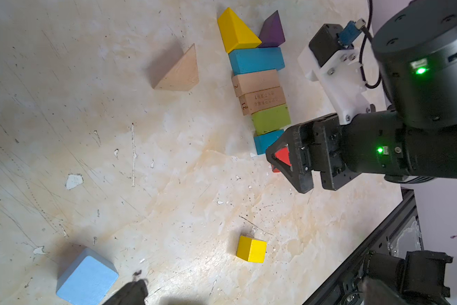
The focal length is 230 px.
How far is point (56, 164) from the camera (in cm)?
19.4
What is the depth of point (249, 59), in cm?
31.1
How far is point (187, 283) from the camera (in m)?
0.256
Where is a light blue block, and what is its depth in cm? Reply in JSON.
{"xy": [86, 281], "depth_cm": 17.8}
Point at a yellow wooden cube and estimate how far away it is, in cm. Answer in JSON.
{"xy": [251, 251], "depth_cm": 28.1}
